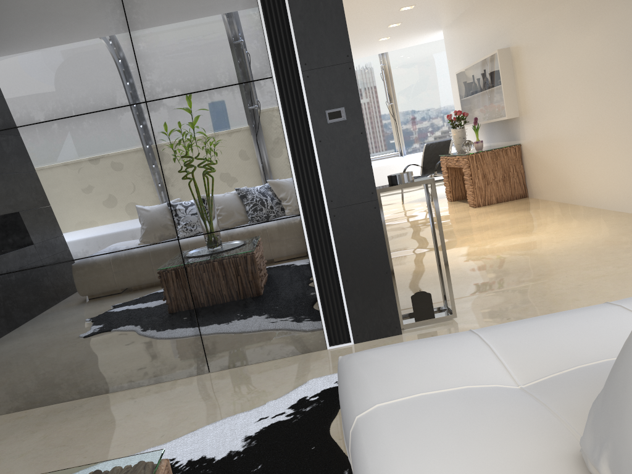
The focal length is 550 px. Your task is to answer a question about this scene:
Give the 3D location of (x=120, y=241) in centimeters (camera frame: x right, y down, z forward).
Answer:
(-111, 3, 310)

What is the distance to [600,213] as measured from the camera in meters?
5.57

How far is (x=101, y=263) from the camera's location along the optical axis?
3114 millimetres

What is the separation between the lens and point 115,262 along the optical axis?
3.12 m

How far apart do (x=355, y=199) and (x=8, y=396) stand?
7.62 ft

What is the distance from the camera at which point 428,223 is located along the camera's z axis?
321 cm

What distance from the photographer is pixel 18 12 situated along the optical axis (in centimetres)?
291

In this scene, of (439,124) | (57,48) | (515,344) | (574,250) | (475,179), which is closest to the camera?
(515,344)

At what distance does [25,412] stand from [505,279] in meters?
3.22

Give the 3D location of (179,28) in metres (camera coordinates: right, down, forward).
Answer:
(-0.74, -1.12, 2.95)

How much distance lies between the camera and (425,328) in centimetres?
327

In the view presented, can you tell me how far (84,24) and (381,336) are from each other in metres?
2.39

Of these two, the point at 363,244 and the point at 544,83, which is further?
the point at 544,83

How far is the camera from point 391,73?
40.5 ft

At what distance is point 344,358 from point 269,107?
5.55 feet

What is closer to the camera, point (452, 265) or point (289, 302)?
point (289, 302)

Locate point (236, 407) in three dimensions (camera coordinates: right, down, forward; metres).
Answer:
(-0.39, 0.84, 2.69)

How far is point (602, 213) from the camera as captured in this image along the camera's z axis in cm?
557

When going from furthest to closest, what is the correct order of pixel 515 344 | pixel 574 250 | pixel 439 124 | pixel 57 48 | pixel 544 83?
1. pixel 439 124
2. pixel 544 83
3. pixel 574 250
4. pixel 57 48
5. pixel 515 344

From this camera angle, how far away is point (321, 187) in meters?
3.11

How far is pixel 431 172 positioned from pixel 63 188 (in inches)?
304

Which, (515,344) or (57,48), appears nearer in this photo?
(515,344)

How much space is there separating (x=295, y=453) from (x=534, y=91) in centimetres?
605
